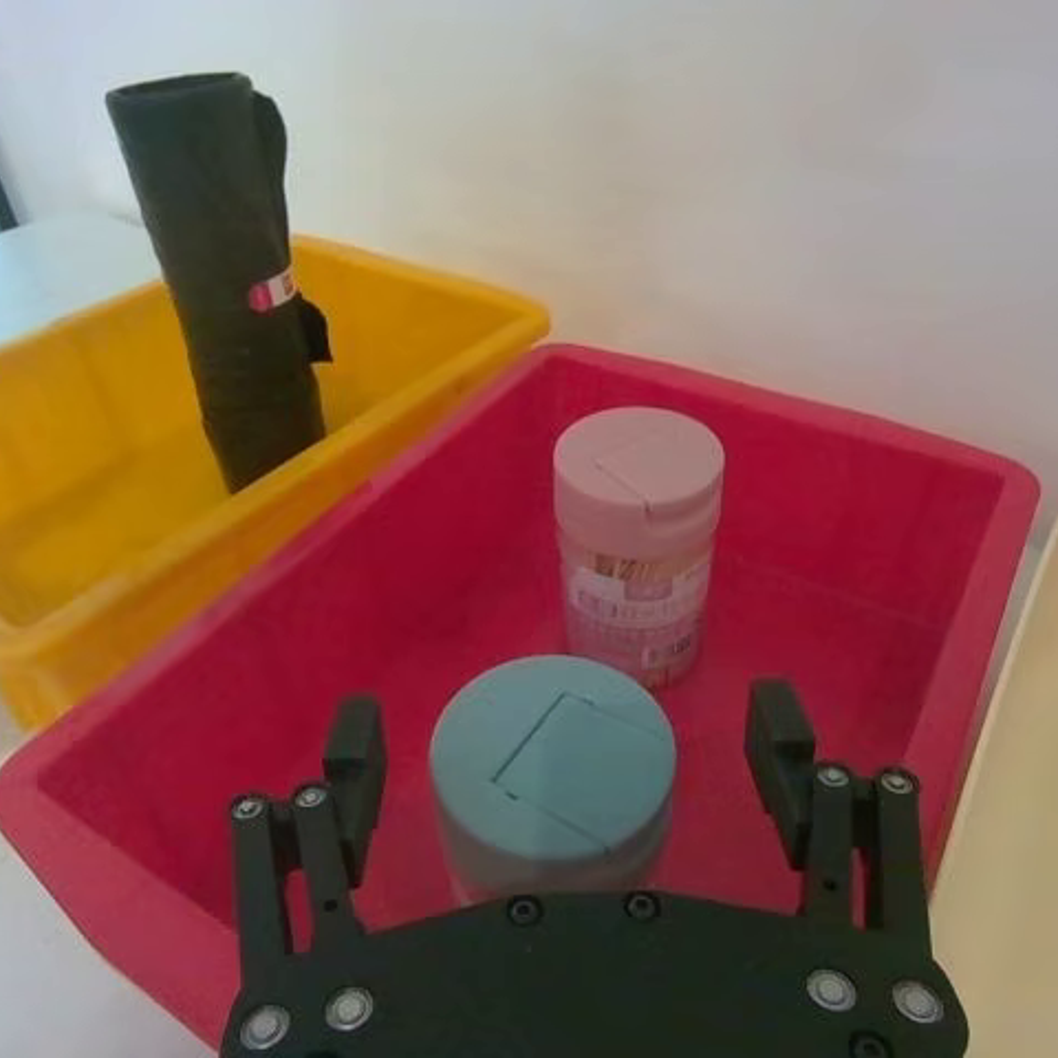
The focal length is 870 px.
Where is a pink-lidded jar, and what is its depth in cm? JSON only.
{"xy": [640, 541], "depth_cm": 23.8}
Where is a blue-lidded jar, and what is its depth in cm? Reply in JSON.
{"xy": [554, 772], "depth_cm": 16.7}
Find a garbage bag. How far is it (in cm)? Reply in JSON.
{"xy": [234, 274], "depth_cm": 30.8}
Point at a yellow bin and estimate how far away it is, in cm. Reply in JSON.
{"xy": [27, 472], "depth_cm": 36.4}
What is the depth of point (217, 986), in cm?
15.2
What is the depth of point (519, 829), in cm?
15.9
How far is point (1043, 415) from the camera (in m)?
0.321
